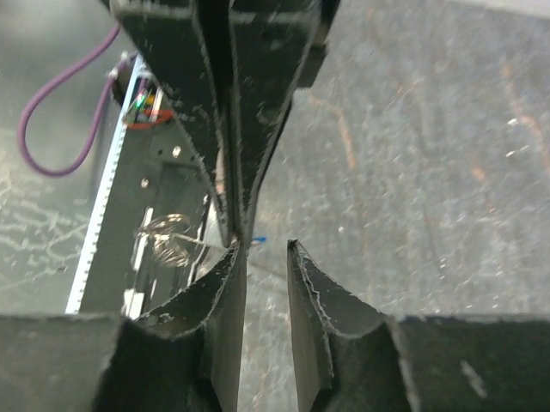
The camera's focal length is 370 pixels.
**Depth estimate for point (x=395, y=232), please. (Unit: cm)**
45.6 centimeters

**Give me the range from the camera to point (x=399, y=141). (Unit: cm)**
48.3 centimeters

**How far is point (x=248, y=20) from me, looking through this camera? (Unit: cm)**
9.1 centimeters

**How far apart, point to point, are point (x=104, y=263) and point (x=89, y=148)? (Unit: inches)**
5.3 inches

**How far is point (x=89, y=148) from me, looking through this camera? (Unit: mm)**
427 millimeters

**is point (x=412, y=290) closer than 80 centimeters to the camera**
yes

